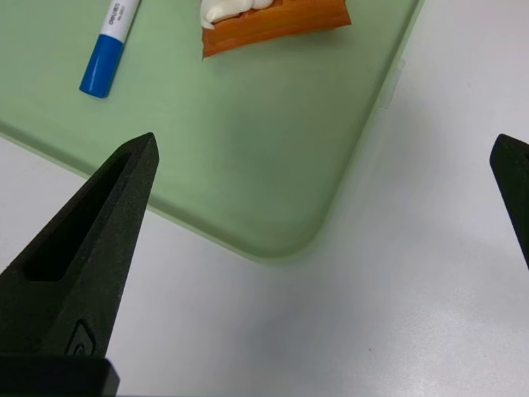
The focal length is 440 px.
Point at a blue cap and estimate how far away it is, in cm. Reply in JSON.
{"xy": [100, 71], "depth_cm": 27.5}
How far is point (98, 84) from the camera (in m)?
0.28
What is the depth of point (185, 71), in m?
0.28
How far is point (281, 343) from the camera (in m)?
0.25
